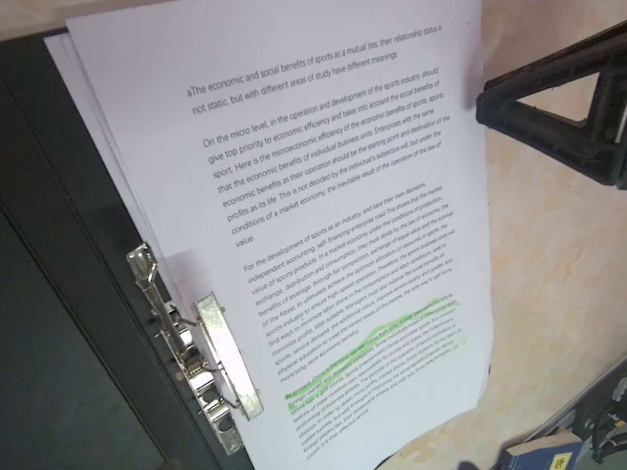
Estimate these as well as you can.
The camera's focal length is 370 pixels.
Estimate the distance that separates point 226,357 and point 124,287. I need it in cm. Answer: ~5.4 centimeters
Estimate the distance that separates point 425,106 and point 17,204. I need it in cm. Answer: ~20.2 centimeters
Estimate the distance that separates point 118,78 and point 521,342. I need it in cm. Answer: ~37.6 centimeters
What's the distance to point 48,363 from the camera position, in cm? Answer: ~15.2 centimeters
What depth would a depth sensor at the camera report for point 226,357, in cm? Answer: ~17.3 centimeters
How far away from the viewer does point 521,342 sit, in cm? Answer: ~35.1 centimeters
